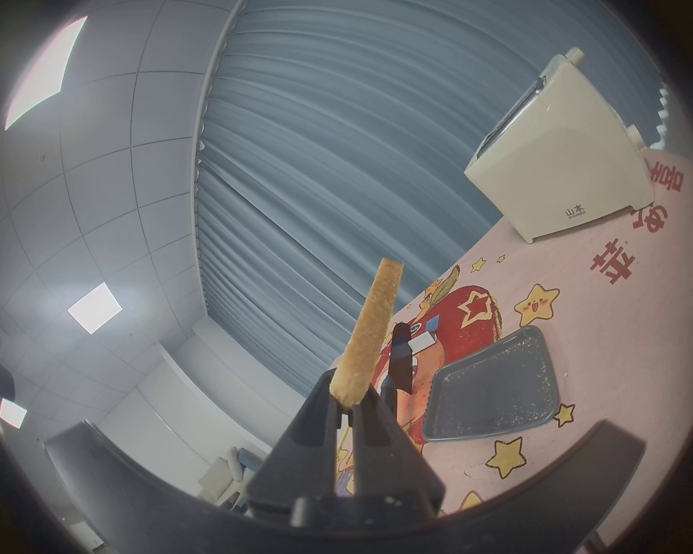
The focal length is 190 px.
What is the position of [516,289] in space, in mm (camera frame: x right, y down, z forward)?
(241, 18, 209)

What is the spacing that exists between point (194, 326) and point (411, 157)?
4.292 meters

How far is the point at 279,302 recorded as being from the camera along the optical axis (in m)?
1.796

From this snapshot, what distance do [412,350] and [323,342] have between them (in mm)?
1614

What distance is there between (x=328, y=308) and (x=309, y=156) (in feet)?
3.649

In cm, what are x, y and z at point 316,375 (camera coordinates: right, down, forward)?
(-40.8, 134.6, 235.1)

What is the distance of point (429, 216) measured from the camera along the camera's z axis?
0.865m

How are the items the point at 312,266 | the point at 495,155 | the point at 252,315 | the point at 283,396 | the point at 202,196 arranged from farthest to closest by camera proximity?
1. the point at 283,396
2. the point at 252,315
3. the point at 202,196
4. the point at 312,266
5. the point at 495,155

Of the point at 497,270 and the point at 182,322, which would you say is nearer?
the point at 497,270

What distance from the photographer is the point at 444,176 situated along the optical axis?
2.445ft

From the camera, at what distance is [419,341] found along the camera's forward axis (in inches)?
13.04

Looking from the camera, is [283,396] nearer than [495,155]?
No

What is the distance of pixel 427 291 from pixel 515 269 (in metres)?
0.285

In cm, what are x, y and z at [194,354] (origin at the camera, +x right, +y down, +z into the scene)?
(-293.0, 149.7, 282.8)

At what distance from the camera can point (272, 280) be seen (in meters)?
1.650

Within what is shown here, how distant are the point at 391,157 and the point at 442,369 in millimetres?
912

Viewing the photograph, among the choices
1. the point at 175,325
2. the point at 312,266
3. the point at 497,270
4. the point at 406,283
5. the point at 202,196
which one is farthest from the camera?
the point at 175,325

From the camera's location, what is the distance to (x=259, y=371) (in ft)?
10.172

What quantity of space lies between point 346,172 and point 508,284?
3.056 feet

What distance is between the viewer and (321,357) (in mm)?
2029

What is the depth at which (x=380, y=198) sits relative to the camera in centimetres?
92.4

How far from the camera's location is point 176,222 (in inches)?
62.29

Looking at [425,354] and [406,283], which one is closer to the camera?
[425,354]
